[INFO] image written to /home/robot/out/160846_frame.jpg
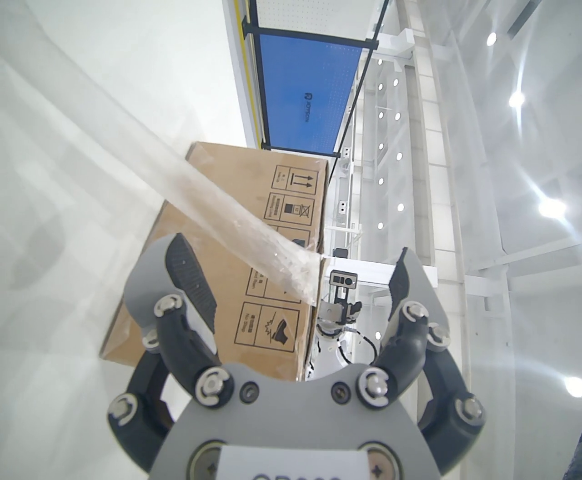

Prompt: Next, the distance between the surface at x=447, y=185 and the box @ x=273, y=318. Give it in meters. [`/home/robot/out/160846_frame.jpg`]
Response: 6.49 m.

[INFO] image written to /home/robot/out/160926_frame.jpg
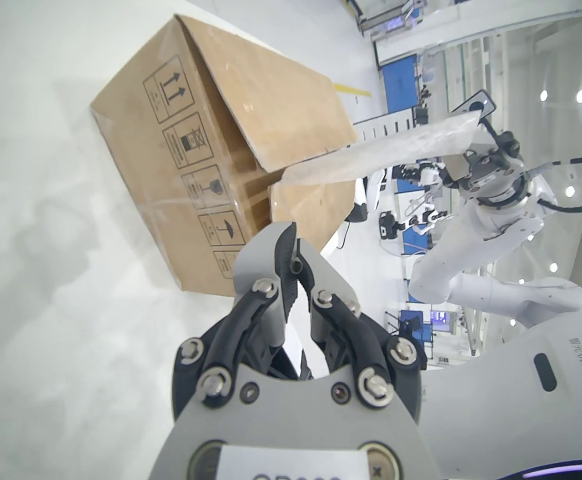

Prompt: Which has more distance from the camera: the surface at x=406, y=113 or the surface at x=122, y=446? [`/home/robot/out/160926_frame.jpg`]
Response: The surface at x=406, y=113.

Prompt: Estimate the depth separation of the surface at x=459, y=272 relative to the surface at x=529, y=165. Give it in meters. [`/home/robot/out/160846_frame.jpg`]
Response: 1.34 m.

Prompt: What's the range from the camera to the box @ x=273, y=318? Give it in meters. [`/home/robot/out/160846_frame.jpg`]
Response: 0.18 m.

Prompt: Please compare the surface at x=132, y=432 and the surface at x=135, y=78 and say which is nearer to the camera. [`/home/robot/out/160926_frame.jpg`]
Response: The surface at x=135, y=78.

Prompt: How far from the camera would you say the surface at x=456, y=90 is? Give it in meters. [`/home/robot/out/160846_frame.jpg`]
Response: 5.20 m.

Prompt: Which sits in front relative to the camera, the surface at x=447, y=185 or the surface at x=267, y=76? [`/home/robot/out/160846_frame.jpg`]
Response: The surface at x=267, y=76.

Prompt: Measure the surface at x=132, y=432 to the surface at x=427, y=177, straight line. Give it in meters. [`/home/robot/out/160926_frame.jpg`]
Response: 2.29 m.

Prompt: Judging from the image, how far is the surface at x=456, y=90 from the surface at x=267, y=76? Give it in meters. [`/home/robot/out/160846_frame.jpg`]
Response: 5.67 m.

